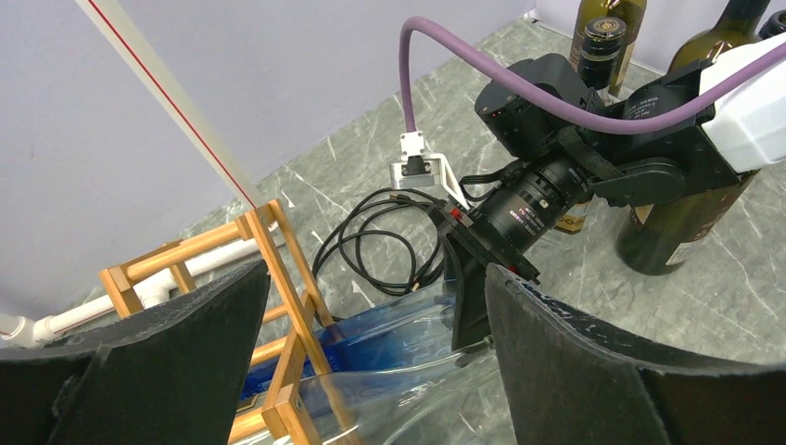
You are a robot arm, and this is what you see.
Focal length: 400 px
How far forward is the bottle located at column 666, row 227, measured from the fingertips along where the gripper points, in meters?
0.167 meters

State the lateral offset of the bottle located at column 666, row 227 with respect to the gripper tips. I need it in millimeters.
Right by 276 millimeters

